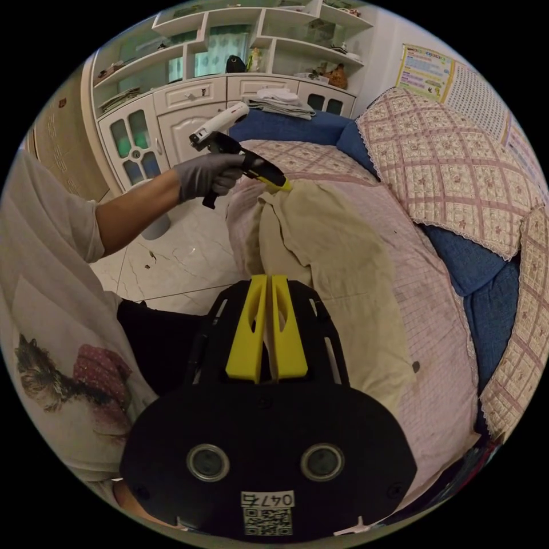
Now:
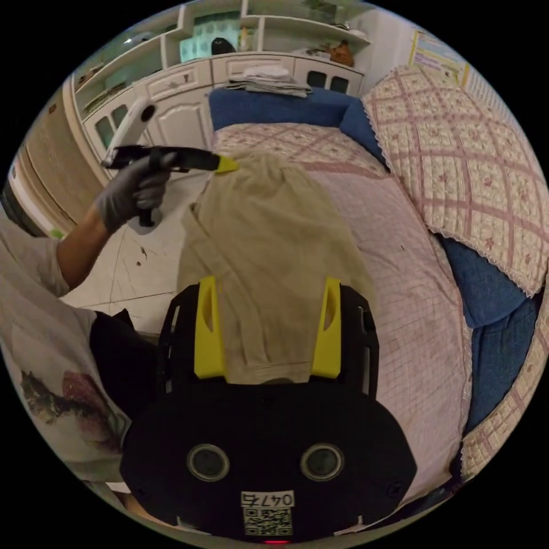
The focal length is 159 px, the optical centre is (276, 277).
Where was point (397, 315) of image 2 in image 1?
[399, 276]
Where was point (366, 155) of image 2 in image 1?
[360, 168]
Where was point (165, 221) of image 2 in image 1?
[174, 228]
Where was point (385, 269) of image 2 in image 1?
[385, 246]
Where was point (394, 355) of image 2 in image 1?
[404, 304]
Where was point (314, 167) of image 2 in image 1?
[323, 177]
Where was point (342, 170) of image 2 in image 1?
[345, 180]
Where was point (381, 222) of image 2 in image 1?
[378, 216]
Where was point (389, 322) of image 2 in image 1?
[394, 281]
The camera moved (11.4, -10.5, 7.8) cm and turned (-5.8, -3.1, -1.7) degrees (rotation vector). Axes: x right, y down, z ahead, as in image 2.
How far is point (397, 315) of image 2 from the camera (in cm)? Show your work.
In image 1: (399, 276)
Lens distortion: too large to triangulate
Estimated depth ≈ 26.6 cm
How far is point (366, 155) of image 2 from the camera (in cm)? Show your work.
In image 1: (360, 168)
Lens distortion: too large to triangulate
Estimated depth ≈ 50.5 cm
